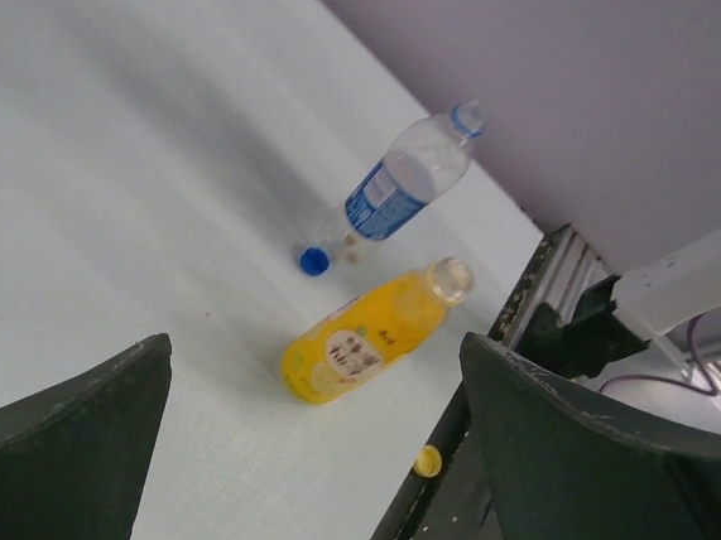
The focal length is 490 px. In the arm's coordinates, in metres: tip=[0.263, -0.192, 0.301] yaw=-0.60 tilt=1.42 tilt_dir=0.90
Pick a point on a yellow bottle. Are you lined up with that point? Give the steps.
Yellow bottle: pixel (370, 334)
Spot straight below the gripper: (151, 479)
Gap right in the image ≈ 0.119 m
Gap up in the image ≈ 0.089 m
Image right, in the arm's axes = (cos(yaw), sin(yaw)) = (cos(-0.60), sin(-0.60)) = (0.825, -0.565)
Image up, in the arm's axes = (-sin(yaw), cos(yaw)) = (0.565, 0.825)
Move = gap right · image right + gap up · image up = 0.119 · (0.825, -0.565) + 0.089 · (0.565, 0.825) = (0.148, 0.006) m
Goal = tip + move = (0.263, -0.192) + (0.148, 0.006) = (0.411, -0.186) m
Distance to move = √(0.148² + 0.006²) = 0.148 m
Lined up (within 0.02 m)? 0.148 ≥ 0.02, so no
